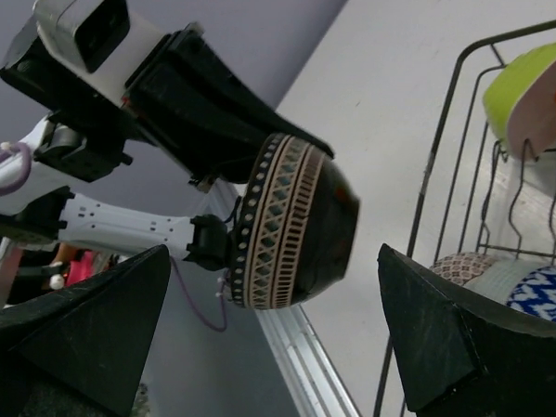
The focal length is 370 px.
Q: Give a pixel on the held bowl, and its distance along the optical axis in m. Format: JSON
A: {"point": [291, 218], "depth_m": 0.182}
